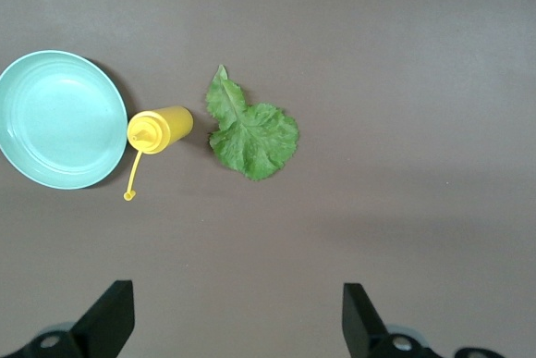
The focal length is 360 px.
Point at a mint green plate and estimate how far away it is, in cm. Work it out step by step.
Location: (57, 113)
Edges: (58, 51), (58, 188)
Size in the image = 188 - 51 = 137 px
Actual size: about 19.8 cm
Depth = focal length * actual size / size in the image = 360 * 19.8 / 137 = 52.0 cm
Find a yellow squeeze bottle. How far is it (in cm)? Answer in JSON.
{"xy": [154, 129], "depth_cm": 38.3}
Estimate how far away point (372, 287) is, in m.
0.578
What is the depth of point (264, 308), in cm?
59.2
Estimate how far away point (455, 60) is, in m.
0.500
